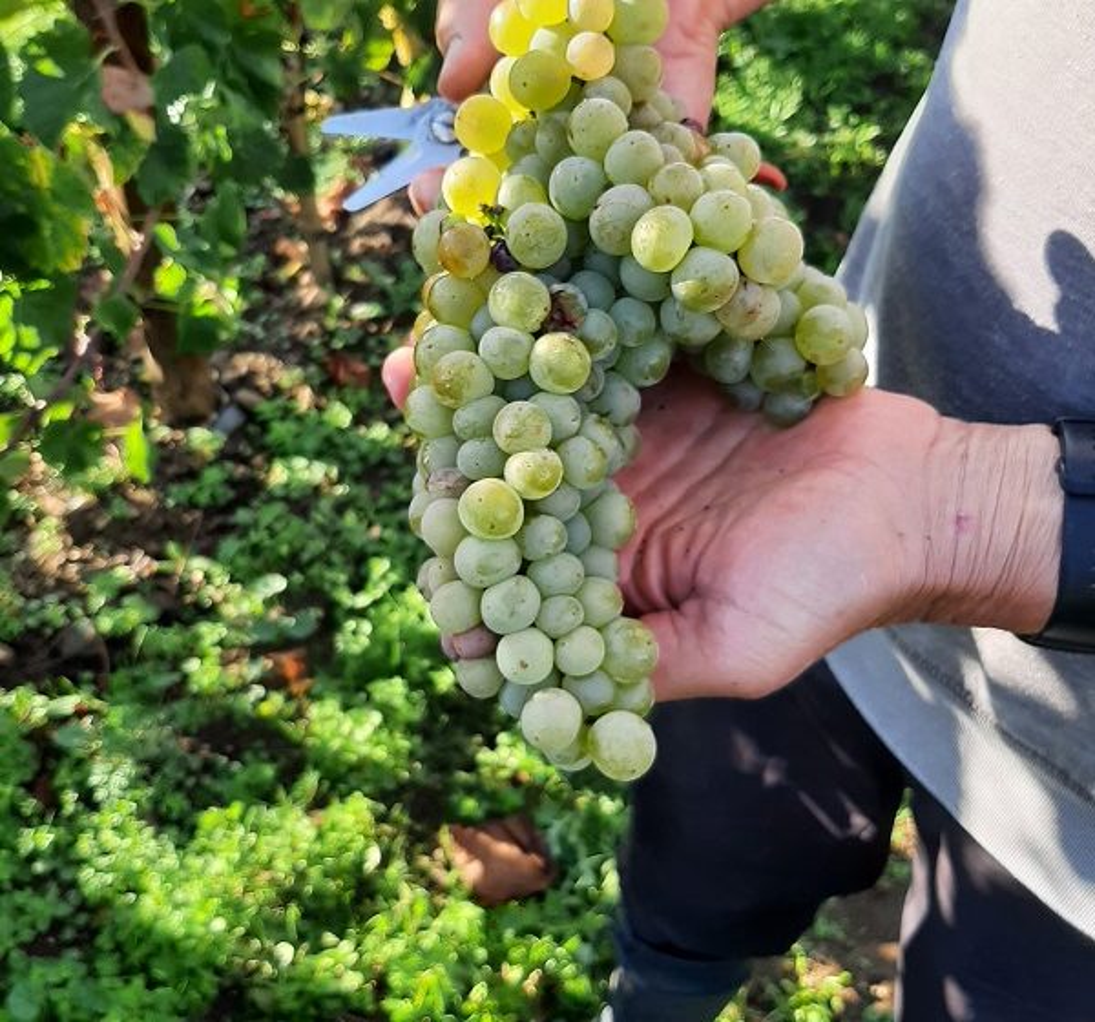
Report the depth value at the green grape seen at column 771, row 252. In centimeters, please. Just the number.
45.9

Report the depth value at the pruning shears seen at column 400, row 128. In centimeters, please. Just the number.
57.6

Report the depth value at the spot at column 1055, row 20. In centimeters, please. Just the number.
46.4

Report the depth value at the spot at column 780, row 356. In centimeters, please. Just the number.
47.9

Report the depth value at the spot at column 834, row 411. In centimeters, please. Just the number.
49.2

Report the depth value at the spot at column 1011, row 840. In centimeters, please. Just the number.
50.5

